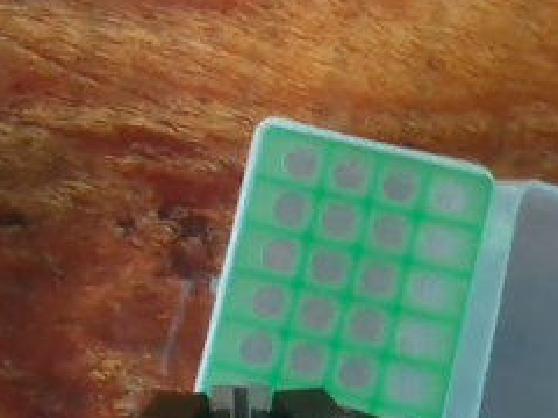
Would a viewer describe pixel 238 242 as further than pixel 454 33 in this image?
No

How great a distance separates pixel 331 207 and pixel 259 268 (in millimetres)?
32

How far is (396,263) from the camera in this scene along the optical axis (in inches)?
14.32

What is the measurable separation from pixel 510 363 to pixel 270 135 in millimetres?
173

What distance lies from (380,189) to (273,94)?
5.66 inches

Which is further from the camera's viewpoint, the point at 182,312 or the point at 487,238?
the point at 182,312

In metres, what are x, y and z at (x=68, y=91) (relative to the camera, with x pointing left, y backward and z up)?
(0.100, -0.492, 0.055)

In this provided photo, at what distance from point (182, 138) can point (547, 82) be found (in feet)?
0.572

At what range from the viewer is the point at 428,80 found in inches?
19.45

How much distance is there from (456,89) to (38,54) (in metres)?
0.199

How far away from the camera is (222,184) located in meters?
0.495

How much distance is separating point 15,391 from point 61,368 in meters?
0.024

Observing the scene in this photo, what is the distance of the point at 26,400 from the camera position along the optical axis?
49.8 centimetres

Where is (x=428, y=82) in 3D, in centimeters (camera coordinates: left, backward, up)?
(-7.1, -49.4, 6.0)

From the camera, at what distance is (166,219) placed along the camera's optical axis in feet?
1.625

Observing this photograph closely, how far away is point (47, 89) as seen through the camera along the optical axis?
0.491 metres

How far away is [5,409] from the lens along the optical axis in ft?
1.635

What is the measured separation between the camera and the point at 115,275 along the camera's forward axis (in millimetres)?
496

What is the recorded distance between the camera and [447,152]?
1.626ft

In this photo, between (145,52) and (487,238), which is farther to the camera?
(145,52)

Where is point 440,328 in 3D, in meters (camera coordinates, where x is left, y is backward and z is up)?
(-0.055, -0.364, -0.041)
